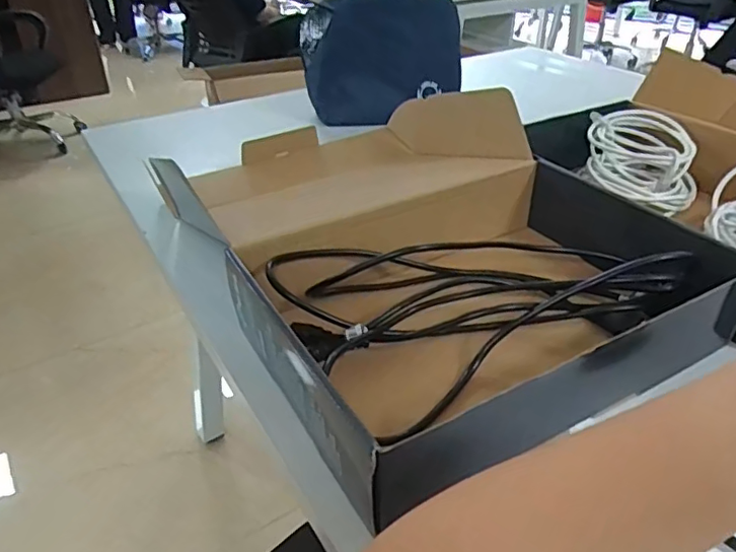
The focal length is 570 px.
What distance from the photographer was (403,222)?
1.782 feet

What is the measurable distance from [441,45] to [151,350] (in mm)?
1269

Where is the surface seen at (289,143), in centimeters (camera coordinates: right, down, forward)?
(-10.9, -18.3, 79.1)

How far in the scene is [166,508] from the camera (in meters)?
1.328

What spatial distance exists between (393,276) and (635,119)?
1.269ft

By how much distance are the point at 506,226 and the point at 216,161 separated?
1.749 feet

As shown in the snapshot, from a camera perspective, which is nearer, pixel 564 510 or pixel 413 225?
pixel 564 510

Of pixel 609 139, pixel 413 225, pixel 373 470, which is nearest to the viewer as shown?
pixel 373 470

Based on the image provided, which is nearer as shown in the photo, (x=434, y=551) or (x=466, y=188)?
(x=434, y=551)

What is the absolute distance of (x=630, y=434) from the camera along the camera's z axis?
205 mm

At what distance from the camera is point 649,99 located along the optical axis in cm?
75.8

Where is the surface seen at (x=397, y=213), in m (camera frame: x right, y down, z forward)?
(0.028, -0.058, 0.536)

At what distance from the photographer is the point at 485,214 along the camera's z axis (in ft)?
1.934

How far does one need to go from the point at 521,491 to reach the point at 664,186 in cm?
54.6

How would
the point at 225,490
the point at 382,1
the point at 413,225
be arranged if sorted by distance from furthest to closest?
the point at 225,490 → the point at 382,1 → the point at 413,225

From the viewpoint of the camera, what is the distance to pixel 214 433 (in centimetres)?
136.8

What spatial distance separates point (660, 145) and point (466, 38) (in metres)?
2.172

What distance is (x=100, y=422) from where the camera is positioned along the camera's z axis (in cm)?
153.2

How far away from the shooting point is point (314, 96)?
3.073ft

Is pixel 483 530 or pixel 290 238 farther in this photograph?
pixel 290 238

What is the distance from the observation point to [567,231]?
2.026 ft

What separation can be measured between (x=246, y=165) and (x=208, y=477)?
2.960ft

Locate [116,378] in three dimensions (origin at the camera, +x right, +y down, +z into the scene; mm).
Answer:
(-717, 293, 1627)
